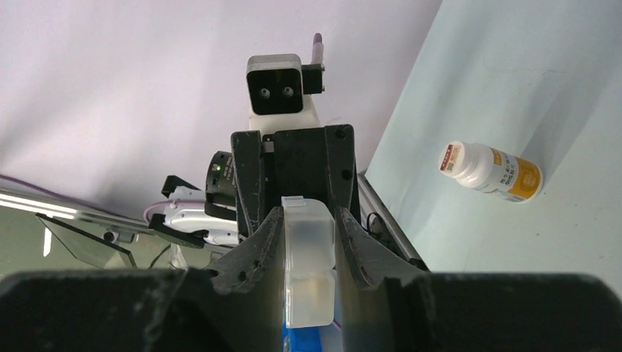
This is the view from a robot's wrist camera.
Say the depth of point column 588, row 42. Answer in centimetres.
Point column 588, row 42 is at a depth of 33.7 centimetres.
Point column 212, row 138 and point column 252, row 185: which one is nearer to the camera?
Measured from the camera, the closer of point column 212, row 138 and point column 252, row 185 is point column 252, row 185.
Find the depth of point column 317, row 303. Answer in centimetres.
Along the camera's viewing axis, point column 317, row 303 is 15.2 centimetres out.
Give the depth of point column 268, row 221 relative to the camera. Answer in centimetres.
Point column 268, row 221 lies at roughly 12.1 centimetres from the camera.
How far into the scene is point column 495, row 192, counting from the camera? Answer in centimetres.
From the lens, point column 495, row 192 is about 34.6 centimetres away.
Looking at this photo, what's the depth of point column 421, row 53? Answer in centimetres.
The camera sees point column 421, row 53 at a depth of 69.6 centimetres.
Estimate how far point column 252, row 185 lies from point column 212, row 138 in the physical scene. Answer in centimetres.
The real-world distance between point column 212, row 138 and point column 252, row 185 is approximately 61.4 centimetres.
